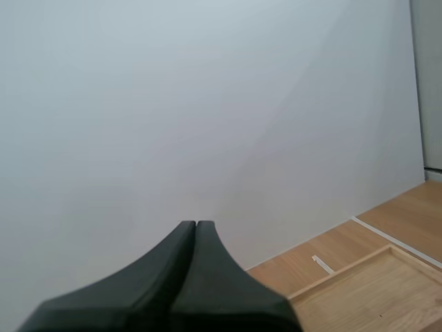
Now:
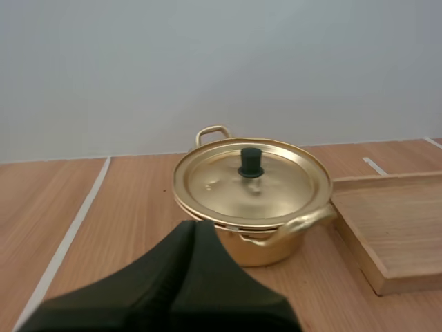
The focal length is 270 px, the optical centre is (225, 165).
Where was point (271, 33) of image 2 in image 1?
[215, 202]
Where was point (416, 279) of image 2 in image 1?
out of view
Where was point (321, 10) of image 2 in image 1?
[242, 178]
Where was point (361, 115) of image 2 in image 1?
[300, 223]
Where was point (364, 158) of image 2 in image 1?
[313, 257]
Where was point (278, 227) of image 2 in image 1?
out of view
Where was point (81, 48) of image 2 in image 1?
[88, 261]
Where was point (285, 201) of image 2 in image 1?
out of view
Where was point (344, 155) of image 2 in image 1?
[299, 258]
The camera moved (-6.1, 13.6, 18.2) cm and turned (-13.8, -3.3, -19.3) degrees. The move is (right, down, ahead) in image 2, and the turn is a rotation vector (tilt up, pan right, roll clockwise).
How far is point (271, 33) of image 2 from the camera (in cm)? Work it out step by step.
Same point in image 1: (215, 202)
Lens distortion: small
With the camera's turn undone = (215, 202) rotated by (13.8, 3.3, 19.3) degrees = (230, 135)
Shift in y = 135 - 33 = 102 px
Pixels from centre = 135 - 165 = -30 px
Depth = (focal length × move down - pixels from centre × move ahead) / shift = (270 × 13.6 - (-30) × 18.2) / 102 = (3672 - (-546)) / 102 = 4218 / 102 = 41.4 cm
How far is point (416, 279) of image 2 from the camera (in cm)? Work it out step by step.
Same point in image 1: out of view, so can't triangulate
Depth by eye ≈ 23.9 cm
